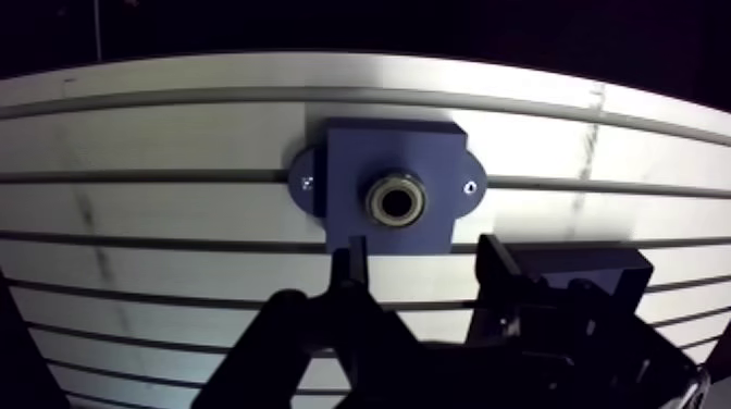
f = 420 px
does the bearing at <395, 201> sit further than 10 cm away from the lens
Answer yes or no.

yes

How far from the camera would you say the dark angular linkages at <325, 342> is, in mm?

about 129 mm

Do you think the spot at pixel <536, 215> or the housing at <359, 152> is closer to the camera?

the housing at <359, 152>

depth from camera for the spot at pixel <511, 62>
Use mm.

about 225 mm

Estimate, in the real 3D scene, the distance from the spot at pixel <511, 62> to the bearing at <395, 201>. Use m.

about 0.110 m

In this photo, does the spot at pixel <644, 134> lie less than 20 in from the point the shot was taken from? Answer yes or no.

yes

